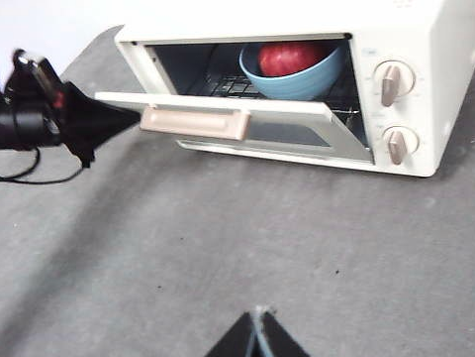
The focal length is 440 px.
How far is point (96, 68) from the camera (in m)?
0.96
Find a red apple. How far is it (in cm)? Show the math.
Location: (289, 56)
Endpoints: (258, 61), (322, 56)
Span in the image = √((322 − 258)² + (61 − 56)²) = 64 px
Real span ≈ 6.8 cm
Depth = focal length × real span / span in the image = 440 × 6.8 / 64 = 46.8 cm
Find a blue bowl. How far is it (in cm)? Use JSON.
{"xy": [295, 78], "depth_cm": 44.1}
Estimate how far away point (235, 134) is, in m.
0.46
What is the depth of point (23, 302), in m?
0.61
